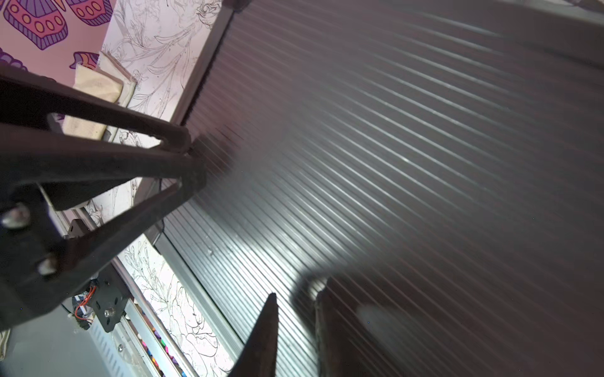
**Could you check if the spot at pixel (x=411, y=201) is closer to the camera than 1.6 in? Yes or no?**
No.

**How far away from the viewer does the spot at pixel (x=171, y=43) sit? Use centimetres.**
31.7 cm.

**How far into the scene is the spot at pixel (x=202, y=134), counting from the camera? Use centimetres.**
13.8 cm.

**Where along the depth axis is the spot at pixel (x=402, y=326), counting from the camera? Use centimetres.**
8.3 cm.

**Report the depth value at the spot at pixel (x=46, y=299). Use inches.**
3.0 in.

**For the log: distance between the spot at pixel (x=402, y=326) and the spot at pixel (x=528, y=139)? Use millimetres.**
77 mm.

